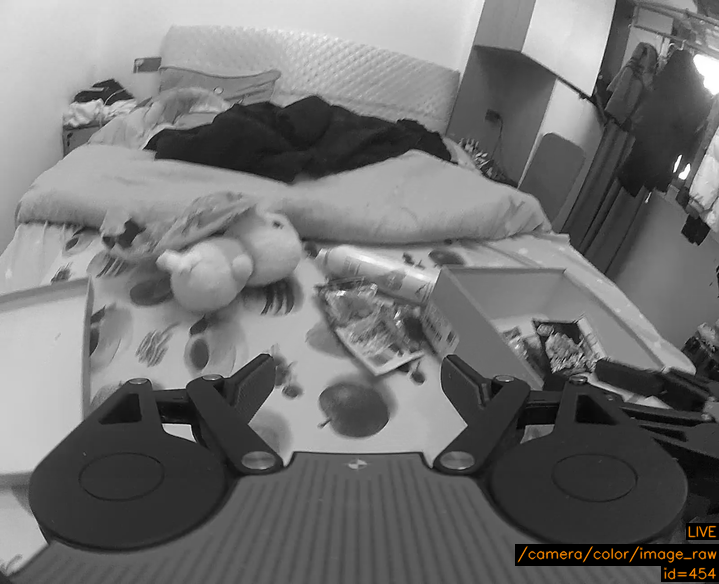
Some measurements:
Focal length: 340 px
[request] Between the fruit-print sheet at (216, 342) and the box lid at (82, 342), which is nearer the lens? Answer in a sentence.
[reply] Weighing the box lid at (82, 342) against the fruit-print sheet at (216, 342) for camera distance, the nearer is the box lid.
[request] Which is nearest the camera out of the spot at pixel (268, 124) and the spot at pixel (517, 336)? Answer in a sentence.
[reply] Of the spot at pixel (268, 124) and the spot at pixel (517, 336), the one in front from the camera's view is the spot at pixel (517, 336).
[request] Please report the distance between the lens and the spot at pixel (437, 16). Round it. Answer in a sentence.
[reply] The distance from the camera to the spot at pixel (437, 16) is 163cm.
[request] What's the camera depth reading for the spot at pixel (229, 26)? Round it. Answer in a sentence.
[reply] The spot at pixel (229, 26) is at a depth of 135cm.
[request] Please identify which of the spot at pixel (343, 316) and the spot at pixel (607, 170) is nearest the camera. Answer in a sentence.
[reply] Between the spot at pixel (343, 316) and the spot at pixel (607, 170), the one closer to the camera is the spot at pixel (343, 316).
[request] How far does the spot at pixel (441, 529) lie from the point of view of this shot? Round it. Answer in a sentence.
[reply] Relative to the camera, the spot at pixel (441, 529) sits at a depth of 4cm.
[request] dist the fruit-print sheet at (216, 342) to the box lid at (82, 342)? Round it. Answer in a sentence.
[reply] The segment joining the fruit-print sheet at (216, 342) and the box lid at (82, 342) has a length of 19cm.
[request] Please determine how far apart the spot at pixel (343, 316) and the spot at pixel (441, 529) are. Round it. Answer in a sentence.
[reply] The vector from the spot at pixel (343, 316) to the spot at pixel (441, 529) has a length of 47cm.
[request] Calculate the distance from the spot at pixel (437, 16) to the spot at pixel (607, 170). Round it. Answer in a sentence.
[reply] The 3D distance between the spot at pixel (437, 16) and the spot at pixel (607, 170) comes to 168cm.
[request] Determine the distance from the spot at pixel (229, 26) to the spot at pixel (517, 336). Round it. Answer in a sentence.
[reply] The direct distance between the spot at pixel (229, 26) and the spot at pixel (517, 336) works out to 197cm.
